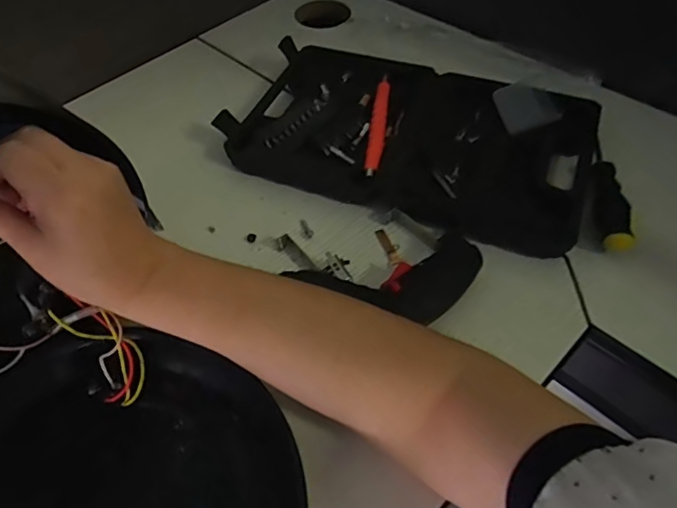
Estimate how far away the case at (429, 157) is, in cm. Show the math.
Edges: (222, 110), (589, 188)
Actual size ~ 39.0 cm
Size in pixels = sqrt((589 - 222)**2 + (188 - 110)**2) = 375 px
Focal length ~ 530 px
Depth = focal length * actual size / size in pixels = 530 * 39.0 / 375 = 55.1 cm
